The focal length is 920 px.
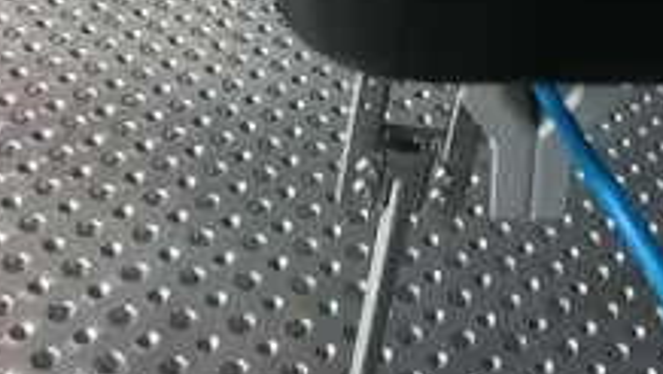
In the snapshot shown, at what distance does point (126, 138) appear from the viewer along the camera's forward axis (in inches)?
15.92

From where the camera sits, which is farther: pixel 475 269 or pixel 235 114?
pixel 235 114

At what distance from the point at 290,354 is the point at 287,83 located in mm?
158

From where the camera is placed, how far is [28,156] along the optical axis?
1.279 ft

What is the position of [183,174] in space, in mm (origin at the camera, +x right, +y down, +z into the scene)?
(-60, -5, 391)

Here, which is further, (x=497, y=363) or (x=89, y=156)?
(x=89, y=156)

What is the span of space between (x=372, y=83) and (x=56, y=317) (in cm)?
17.6

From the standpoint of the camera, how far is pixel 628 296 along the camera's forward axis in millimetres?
367

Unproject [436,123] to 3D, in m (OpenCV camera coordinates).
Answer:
(0.049, -0.030, 0.434)

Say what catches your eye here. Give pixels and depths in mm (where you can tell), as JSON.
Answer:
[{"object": "thin post", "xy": [372, 323], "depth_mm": 269}, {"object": "slack blue cable", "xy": [658, 278]}]

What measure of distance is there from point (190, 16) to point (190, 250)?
6.37 inches

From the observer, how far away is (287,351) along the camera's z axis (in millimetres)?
330

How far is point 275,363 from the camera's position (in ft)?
1.066

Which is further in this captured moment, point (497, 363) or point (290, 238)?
point (290, 238)

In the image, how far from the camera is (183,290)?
1.135 feet

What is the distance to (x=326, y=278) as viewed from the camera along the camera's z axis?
1.169ft

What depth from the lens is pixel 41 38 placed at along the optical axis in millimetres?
450

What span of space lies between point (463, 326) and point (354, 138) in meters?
0.146
